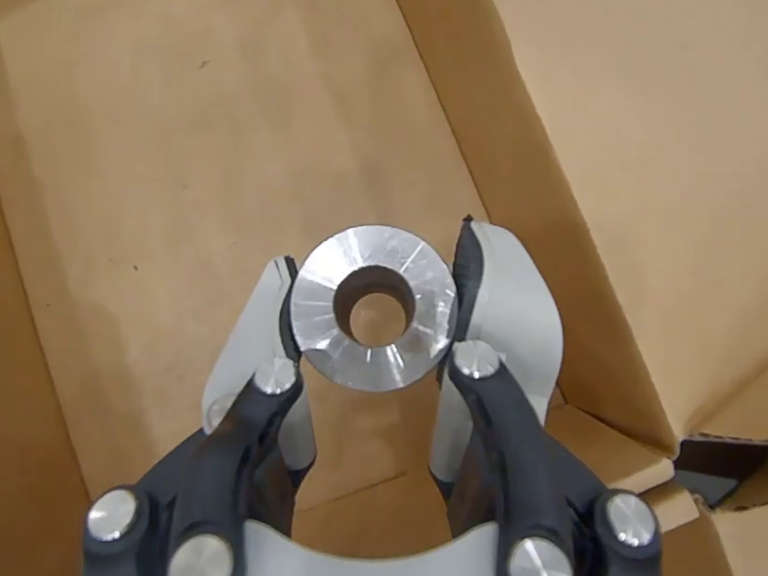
Tell me the width of the shiny metal disc at column 357, row 262 in the real world. No need to be exact.
Approximately 39 millimeters
